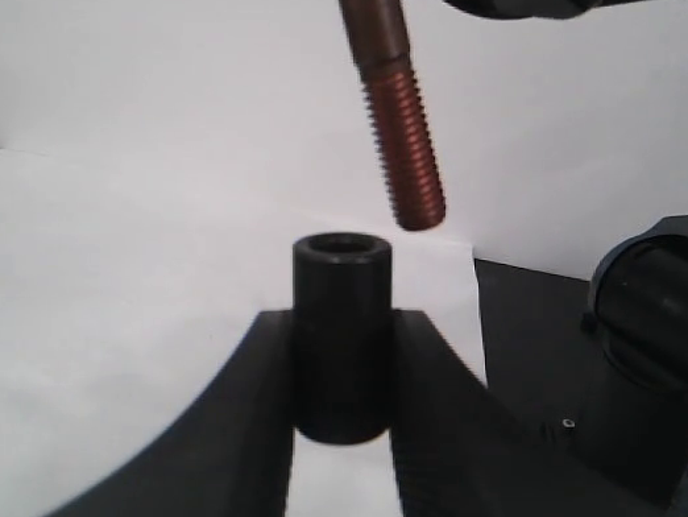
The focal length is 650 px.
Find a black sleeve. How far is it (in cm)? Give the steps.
Position in the image: (340, 285)
Edges: (342, 232), (342, 443)
Span in pixels = 443 - 232 = 211 px
True span ≈ 3.6 cm
Depth = focal length * true span / span in pixels = 650 * 3.6 / 211 = 11.1 cm
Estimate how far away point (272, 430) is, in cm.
8.9
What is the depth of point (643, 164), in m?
0.668
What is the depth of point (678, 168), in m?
0.664
